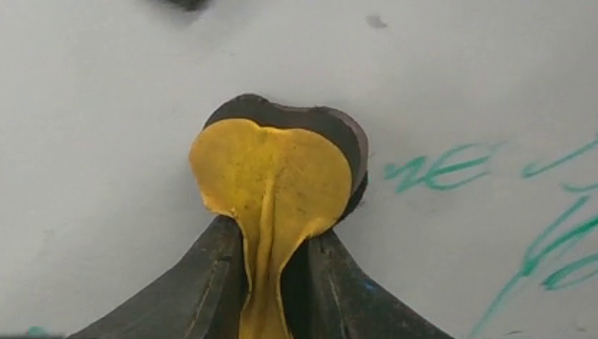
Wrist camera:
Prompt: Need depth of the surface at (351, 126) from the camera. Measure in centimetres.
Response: 13.8 cm

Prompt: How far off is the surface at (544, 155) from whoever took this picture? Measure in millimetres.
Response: 159 mm

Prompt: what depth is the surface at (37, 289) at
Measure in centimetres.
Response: 16.6 cm

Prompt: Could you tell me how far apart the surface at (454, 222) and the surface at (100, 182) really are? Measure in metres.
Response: 0.093 m

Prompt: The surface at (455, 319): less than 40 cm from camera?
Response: yes

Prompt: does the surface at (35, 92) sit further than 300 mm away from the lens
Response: no

